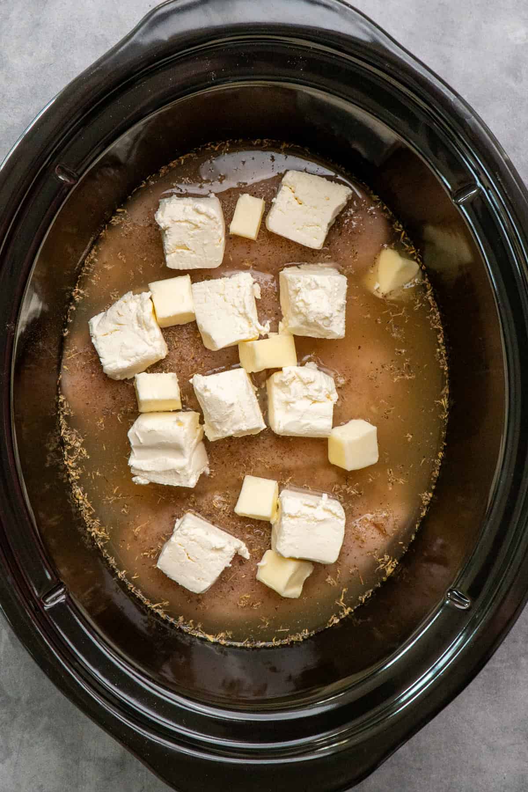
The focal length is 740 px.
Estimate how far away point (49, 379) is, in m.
0.36
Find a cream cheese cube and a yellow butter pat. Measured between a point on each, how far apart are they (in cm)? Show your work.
Cream cheese cube: at (198, 553), depth ~ 36.0 cm
Yellow butter pat: at (267, 353), depth ~ 35.6 cm
Gap across the image ~ 10.2 cm
Depth gap = 36.0 - 35.6 = 0.4 cm
Total distance = sqrt(gap across the image**2 + depth gap**2) = sqrt(10.2**2 + 0.4**2) = 10.2 cm
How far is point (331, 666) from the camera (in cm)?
35.9
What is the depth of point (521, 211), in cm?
31.1
